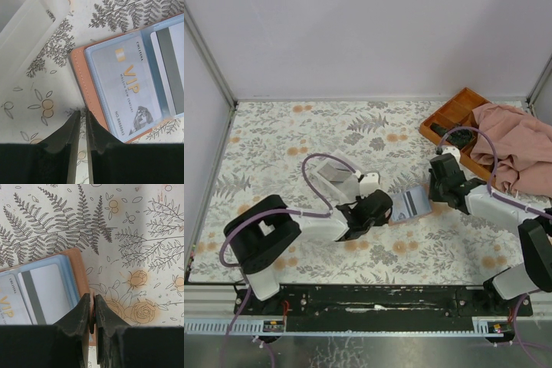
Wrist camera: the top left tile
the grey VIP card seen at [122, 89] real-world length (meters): 0.093
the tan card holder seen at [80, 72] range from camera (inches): 5.6
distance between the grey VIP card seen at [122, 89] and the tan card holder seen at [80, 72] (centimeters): 4.1
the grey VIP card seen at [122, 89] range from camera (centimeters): 15.0
